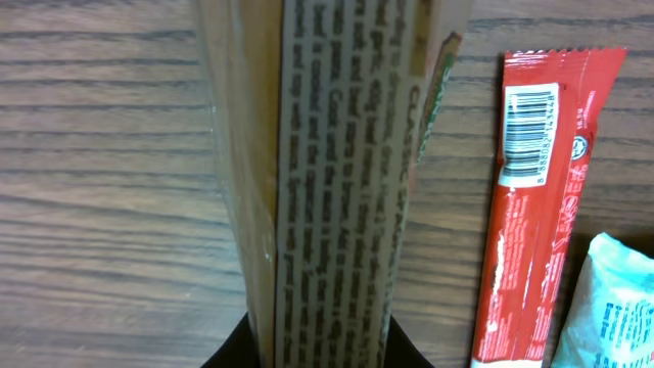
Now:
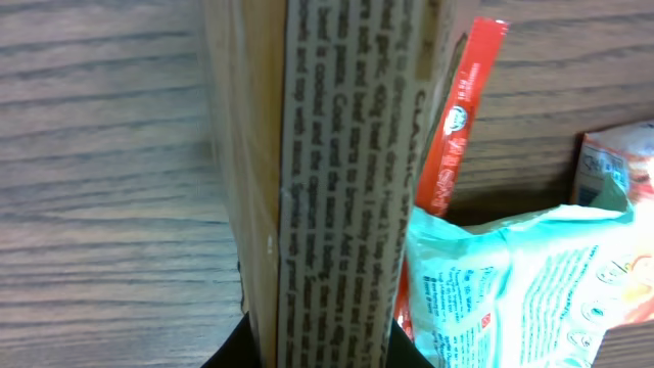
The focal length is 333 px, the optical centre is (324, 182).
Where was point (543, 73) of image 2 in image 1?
out of view
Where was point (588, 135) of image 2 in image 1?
out of view
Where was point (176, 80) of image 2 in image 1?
[463, 100]
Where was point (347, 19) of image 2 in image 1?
moved
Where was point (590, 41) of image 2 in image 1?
out of view
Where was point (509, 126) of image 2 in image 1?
out of view
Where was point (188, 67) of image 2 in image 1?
[478, 91]
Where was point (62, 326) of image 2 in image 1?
hidden
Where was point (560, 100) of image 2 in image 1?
out of view
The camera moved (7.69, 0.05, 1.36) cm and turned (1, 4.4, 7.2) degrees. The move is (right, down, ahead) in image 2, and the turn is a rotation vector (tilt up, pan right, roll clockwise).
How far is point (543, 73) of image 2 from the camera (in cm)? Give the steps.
Match in image 1: out of view, so can't triangulate
Depth by eye ≈ 11.0 cm
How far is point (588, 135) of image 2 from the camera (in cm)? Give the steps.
Match in image 1: out of view, so can't triangulate
Depth by eye ≈ 11.9 cm
